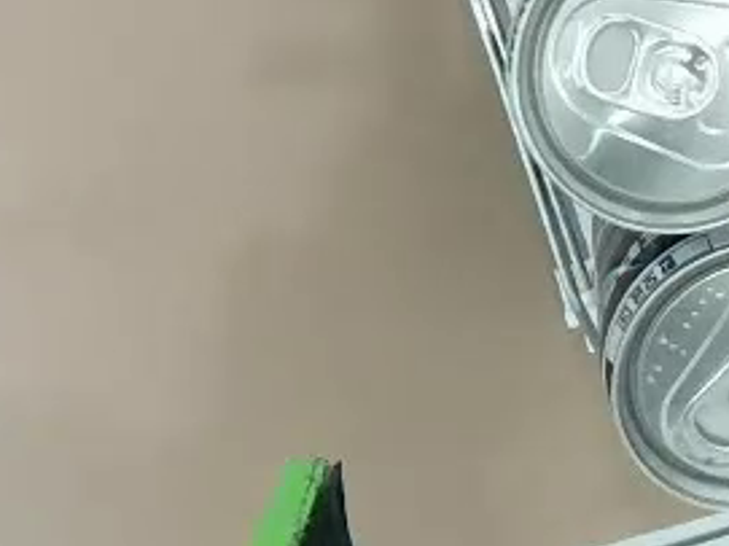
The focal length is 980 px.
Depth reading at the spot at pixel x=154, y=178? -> approximately 33.1 cm
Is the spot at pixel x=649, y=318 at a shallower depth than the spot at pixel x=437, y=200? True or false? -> true
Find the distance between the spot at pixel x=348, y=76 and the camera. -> approximately 30.8 cm
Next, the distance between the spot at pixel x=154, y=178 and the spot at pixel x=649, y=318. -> approximately 21.1 cm
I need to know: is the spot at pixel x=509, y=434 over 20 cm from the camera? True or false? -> true
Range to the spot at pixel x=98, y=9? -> approximately 31.6 cm
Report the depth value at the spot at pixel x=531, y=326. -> approximately 32.3 cm
